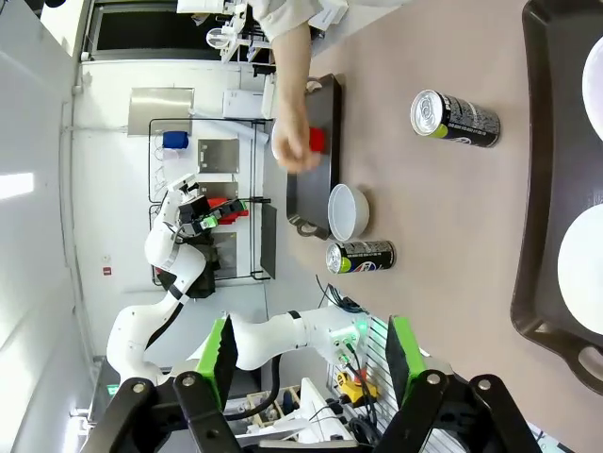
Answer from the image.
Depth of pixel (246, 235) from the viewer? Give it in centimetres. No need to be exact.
436 cm
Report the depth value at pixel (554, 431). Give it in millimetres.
281 mm
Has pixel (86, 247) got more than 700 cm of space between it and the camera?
no
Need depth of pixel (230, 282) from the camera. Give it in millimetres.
4442 mm
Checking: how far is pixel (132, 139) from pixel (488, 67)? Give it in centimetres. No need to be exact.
428 cm
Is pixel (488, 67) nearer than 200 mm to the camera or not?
no
